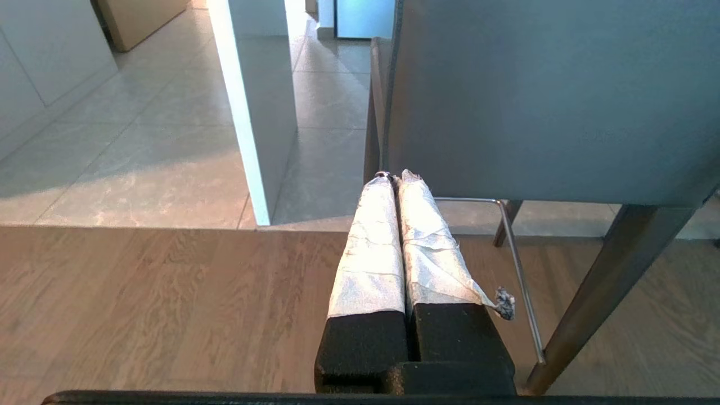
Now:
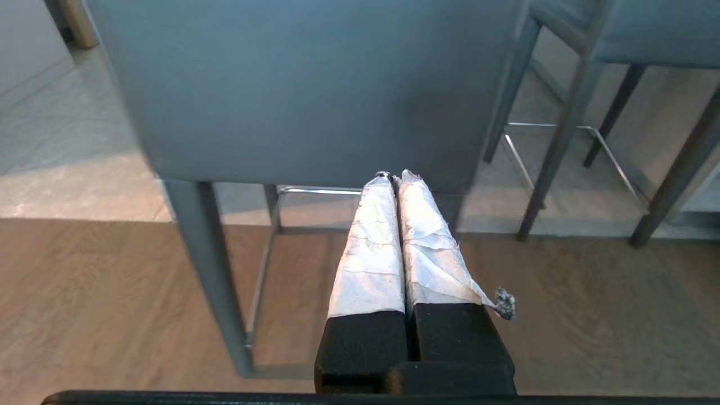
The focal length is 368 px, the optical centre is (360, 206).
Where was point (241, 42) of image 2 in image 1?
[558, 58]
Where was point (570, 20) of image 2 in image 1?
hidden
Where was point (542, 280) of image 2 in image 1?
[639, 284]
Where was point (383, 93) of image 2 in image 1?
[677, 109]
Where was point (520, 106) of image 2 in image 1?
hidden
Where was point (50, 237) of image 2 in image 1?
[138, 246]
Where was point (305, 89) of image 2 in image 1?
[597, 106]
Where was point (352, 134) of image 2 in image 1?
[620, 150]
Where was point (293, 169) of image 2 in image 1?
[538, 184]
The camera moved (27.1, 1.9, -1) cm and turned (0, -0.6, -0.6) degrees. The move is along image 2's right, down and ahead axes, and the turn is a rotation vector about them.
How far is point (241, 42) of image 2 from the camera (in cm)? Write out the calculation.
Match in image 1: (558, 58)
Lens distortion: small
With the camera's turn undone = (558, 58) rotated by (0, 0.6, 0.6) degrees = (565, 59)
Parallax in x = 565 - 241 = 324 px
Pixels from centre = 565 - 360 = 205 px
Depth = (focal length * move right - pixels from centre * move ahead) / parallax = (368 * 27.1 - 205 * (-1)) / 324 = (9972.8 - (-205)) / 324 = 10177.8 / 324 = 31.4 cm
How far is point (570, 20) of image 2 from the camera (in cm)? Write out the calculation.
Match in image 1: hidden, so can't triangulate
Estimated depth: about 86.1 cm
